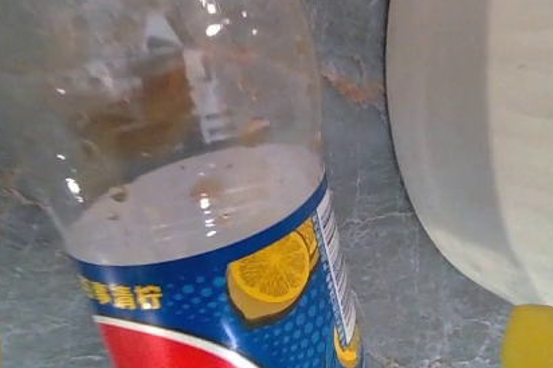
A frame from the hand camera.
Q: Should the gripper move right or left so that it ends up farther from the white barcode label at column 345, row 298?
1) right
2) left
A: 2
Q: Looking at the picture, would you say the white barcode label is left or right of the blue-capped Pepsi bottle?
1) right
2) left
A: 1
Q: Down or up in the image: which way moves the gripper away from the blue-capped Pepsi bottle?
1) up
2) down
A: 2
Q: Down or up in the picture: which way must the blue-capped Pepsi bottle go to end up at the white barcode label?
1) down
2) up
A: 1
